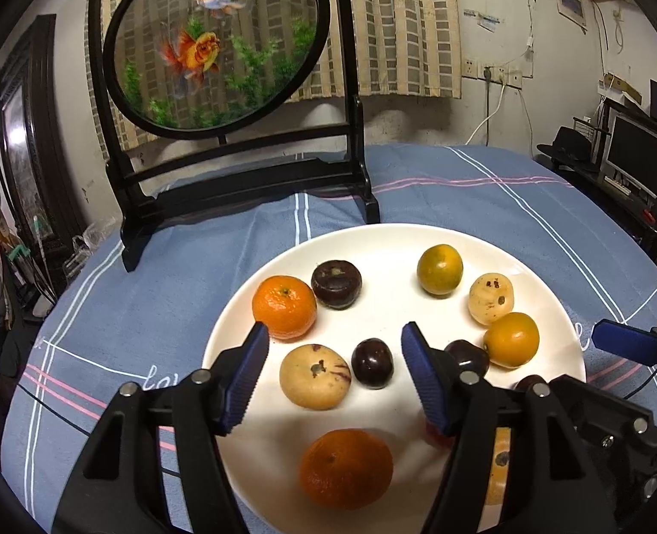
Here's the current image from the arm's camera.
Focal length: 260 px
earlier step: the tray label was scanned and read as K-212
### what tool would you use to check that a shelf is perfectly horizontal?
a spirit level

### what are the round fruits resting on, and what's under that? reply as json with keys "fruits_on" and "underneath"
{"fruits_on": "white plate", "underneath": "blue striped tablecloth"}

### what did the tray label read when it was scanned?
K-212

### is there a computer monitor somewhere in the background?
yes, on the right

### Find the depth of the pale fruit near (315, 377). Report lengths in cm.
13.2

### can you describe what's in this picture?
a black two-fingered gripper reaches over a white plate of orange, yellow, pale and dark fruits on a blue striped tablecloth, with a framed goldfish decoration standing behind it.

